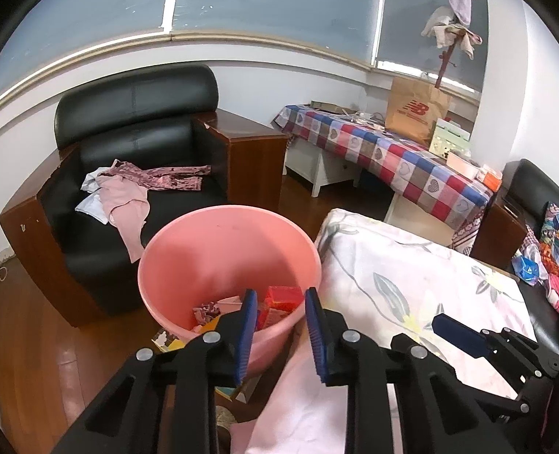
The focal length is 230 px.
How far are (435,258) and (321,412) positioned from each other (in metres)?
0.330

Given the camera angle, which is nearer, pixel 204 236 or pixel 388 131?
pixel 204 236

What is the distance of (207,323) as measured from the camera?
0.341 meters

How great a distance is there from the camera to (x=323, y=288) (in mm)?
278

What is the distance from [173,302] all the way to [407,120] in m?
1.367

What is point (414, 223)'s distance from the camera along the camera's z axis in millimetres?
915

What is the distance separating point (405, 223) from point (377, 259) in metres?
0.772

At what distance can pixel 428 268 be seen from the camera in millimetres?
323

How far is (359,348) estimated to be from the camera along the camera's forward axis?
0.220ft

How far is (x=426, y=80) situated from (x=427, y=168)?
103.4 centimetres

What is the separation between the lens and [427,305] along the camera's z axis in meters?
0.267

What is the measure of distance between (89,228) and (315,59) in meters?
1.552

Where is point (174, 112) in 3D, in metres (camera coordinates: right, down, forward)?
(-0.461, -0.510, 0.820)

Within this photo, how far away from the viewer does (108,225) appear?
1.641ft

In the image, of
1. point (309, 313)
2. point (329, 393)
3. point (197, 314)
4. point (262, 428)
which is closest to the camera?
point (309, 313)

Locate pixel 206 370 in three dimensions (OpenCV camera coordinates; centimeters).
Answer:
(-2.4, 4.6, 5.9)

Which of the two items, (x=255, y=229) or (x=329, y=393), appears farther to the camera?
(x=255, y=229)

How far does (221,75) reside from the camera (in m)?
1.025

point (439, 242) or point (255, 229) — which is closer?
point (255, 229)

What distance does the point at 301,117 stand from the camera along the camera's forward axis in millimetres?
1263

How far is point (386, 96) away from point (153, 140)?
1.746 meters

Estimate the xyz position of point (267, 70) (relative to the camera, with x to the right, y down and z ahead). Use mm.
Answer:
(-74, -966, 1146)

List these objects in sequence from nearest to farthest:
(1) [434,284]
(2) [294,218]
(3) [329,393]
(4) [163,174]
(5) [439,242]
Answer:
(3) [329,393], (1) [434,284], (4) [163,174], (5) [439,242], (2) [294,218]
